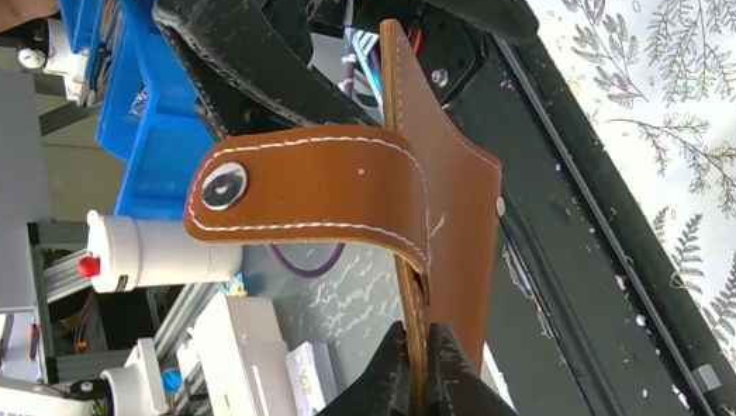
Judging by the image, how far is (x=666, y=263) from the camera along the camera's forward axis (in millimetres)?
338

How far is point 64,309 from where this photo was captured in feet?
9.452

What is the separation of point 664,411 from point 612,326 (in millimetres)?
58

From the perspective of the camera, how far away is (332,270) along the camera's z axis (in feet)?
2.022

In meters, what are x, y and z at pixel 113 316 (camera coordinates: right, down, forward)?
(-1.095, 0.478, 2.711)

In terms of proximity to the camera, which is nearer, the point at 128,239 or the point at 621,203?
the point at 621,203

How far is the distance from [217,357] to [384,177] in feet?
2.057

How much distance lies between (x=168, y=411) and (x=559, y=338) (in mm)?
720

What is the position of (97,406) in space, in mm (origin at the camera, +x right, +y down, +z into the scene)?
(-415, 309, 956)

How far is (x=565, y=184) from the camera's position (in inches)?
15.55

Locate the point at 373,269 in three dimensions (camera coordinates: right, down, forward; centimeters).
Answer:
(0.6, 5.7, 56.1)

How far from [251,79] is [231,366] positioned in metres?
0.538

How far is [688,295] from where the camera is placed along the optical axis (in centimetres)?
32.6

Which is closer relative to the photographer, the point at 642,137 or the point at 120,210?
the point at 642,137

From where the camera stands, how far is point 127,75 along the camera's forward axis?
2.755ft

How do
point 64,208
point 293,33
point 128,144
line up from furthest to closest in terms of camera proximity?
point 64,208 → point 128,144 → point 293,33

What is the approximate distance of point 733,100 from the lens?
0.310m

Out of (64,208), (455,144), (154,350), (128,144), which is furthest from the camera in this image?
(64,208)

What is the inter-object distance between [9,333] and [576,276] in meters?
2.693

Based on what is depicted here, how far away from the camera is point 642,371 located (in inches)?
13.52

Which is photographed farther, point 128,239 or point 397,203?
point 128,239

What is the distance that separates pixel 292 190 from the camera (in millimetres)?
109

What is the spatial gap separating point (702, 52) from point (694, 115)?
0.113ft
